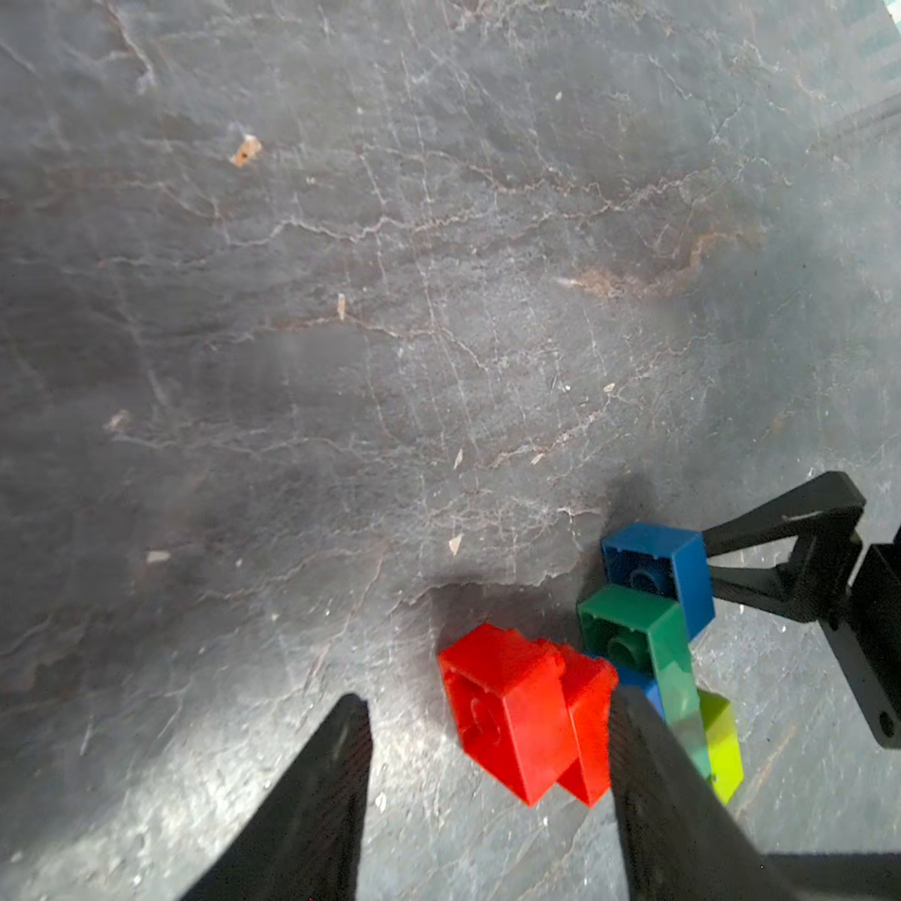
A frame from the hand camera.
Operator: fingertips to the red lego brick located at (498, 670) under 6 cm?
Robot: yes
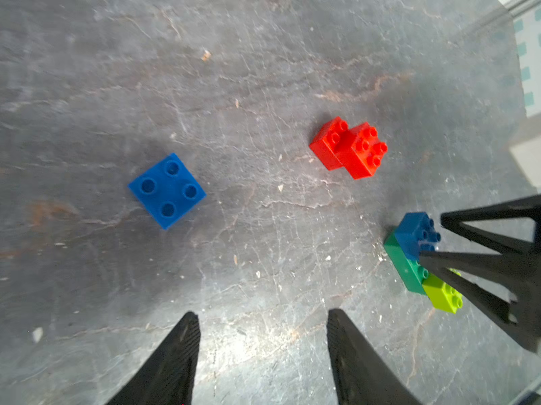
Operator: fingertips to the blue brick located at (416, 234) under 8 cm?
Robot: no
